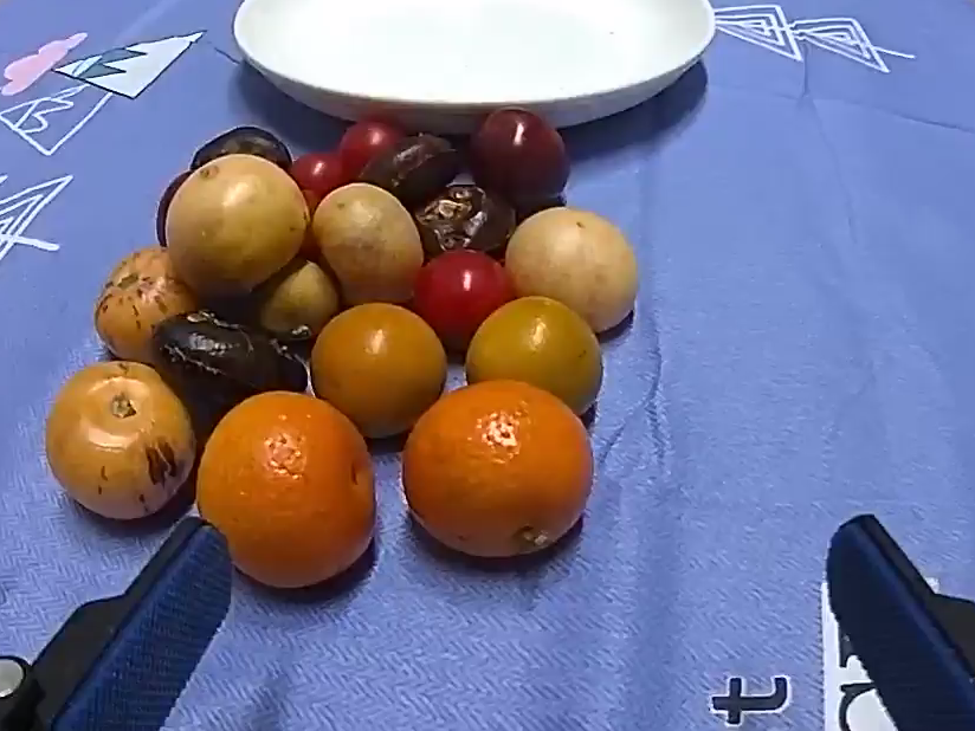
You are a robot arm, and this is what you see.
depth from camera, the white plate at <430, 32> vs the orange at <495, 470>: farther
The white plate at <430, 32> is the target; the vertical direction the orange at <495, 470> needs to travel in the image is up.
